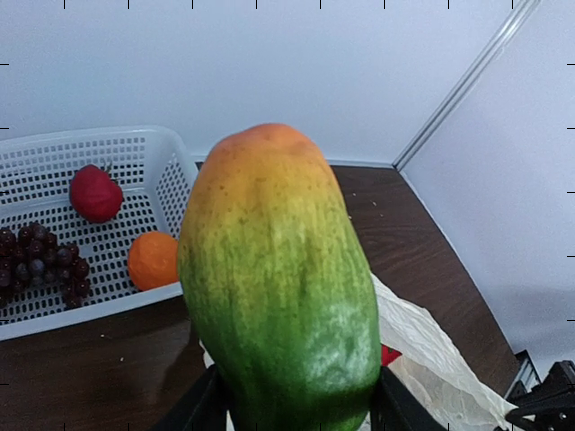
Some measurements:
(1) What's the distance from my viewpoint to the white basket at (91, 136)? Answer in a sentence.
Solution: It's roughly 0.341 m from the lens.
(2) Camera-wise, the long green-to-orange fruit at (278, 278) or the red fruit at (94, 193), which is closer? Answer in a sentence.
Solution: The long green-to-orange fruit is nearer the lens.
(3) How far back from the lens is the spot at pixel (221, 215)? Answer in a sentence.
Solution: It's roughly 0.075 m from the lens.
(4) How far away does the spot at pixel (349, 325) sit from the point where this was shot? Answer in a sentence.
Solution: The spot at pixel (349, 325) sits about 0.072 m away.
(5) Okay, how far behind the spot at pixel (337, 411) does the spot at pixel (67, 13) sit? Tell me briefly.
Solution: Around 0.179 m, I think.
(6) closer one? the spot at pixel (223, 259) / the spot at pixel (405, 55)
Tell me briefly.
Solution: Should be the spot at pixel (223, 259).
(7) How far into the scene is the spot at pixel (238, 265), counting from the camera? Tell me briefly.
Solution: Roughly 0.072 m.
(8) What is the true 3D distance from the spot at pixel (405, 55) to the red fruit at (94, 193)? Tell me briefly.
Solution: Estimated: 0.658 m.
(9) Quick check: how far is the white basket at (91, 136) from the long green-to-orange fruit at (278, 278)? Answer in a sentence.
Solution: I'd say 0.410 m.
